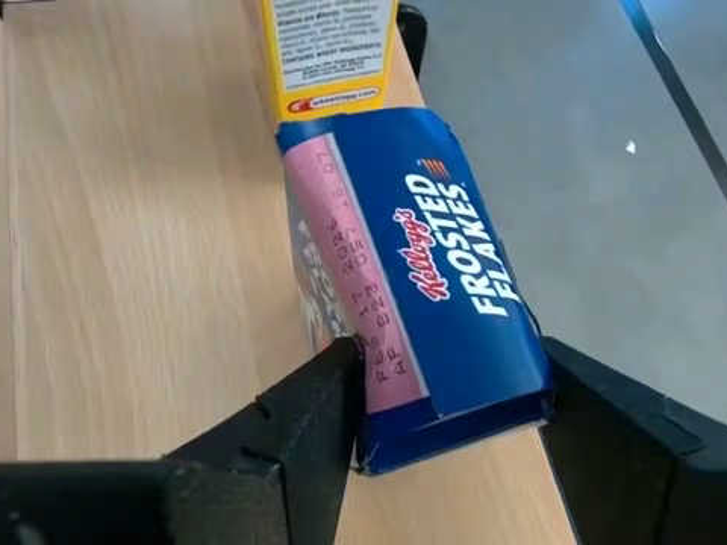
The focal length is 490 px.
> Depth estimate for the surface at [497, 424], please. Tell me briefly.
Roughly 3.3 inches.
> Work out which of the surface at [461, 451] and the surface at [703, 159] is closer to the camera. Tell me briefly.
Looks like the surface at [461, 451].
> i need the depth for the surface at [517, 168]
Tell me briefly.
Around 56.6 inches.
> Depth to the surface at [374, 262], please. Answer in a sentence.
The depth is 3.5 inches.
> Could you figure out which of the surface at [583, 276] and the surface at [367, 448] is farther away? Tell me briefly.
The surface at [583, 276], I'd say.
